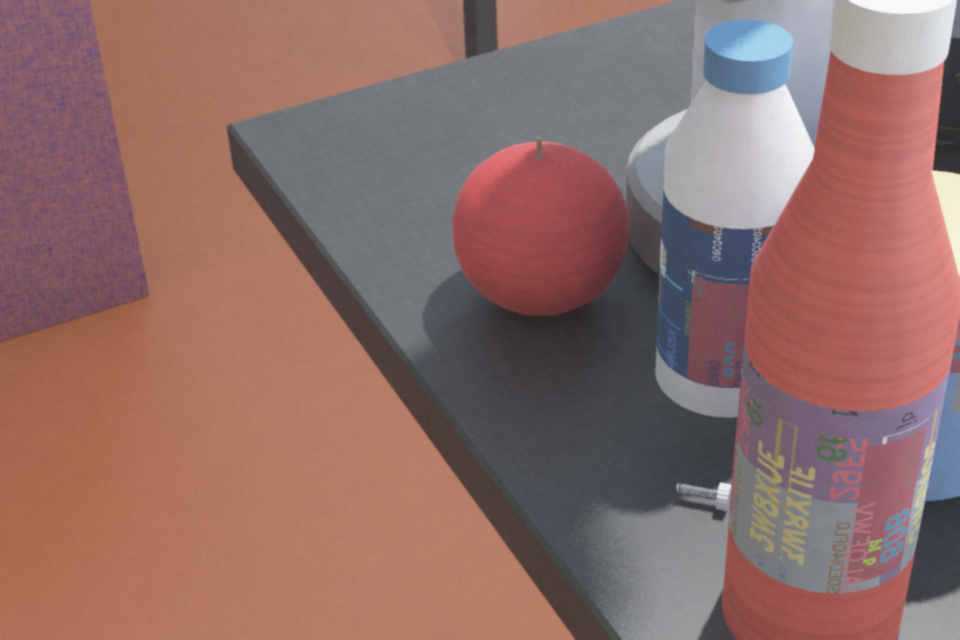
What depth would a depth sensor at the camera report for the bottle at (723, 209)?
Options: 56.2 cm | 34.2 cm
56.2 cm
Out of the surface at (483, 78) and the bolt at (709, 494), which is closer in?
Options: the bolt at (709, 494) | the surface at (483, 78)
the bolt at (709, 494)
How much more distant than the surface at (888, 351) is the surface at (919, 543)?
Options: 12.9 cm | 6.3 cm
12.9 cm
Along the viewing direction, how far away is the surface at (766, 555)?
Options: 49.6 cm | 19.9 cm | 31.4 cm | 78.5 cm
49.6 cm
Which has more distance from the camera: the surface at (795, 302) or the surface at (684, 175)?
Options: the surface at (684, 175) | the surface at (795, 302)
the surface at (684, 175)
